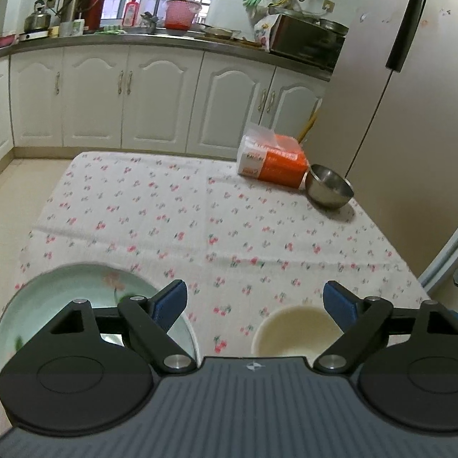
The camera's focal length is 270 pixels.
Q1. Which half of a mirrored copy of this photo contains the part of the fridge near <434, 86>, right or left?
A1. Left.

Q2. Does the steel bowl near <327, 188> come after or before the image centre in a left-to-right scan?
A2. After.

